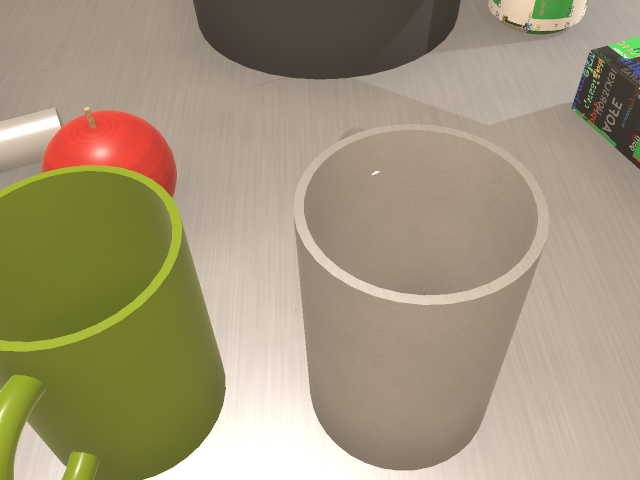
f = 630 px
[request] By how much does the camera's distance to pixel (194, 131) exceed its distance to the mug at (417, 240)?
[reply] approx. 13.4cm
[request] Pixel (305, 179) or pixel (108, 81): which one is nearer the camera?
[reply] pixel (305, 179)
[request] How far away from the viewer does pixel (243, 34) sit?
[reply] approx. 40.0cm
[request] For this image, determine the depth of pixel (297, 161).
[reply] approx. 35.5cm
